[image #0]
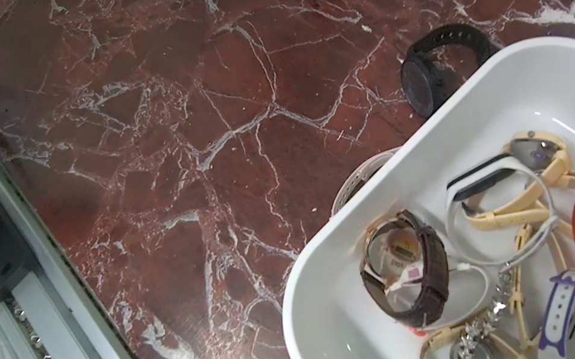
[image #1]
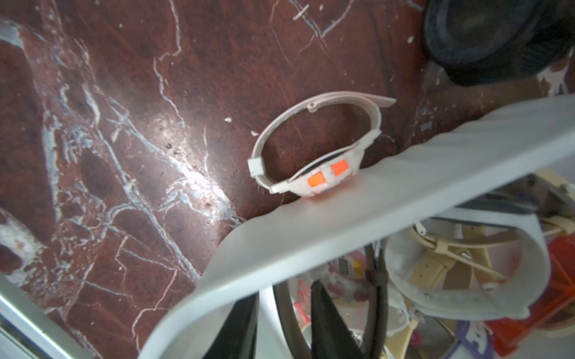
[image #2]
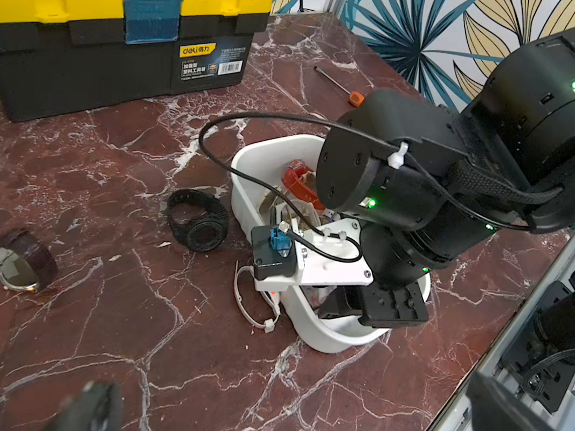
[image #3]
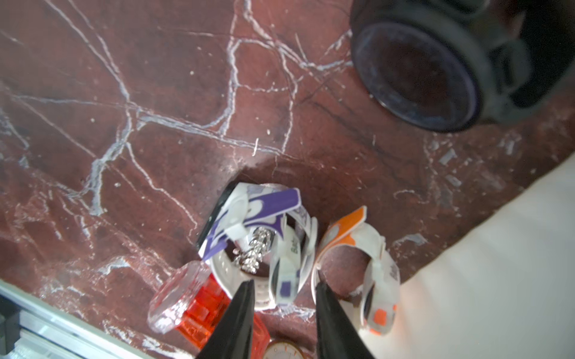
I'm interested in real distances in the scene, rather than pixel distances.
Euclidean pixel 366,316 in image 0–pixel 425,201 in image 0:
85 mm
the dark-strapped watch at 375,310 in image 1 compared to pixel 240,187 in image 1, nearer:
the dark-strapped watch at 375,310 in image 1
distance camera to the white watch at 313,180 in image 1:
87 mm
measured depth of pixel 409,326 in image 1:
119 mm
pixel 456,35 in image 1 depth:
87 mm
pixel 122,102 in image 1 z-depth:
102 mm
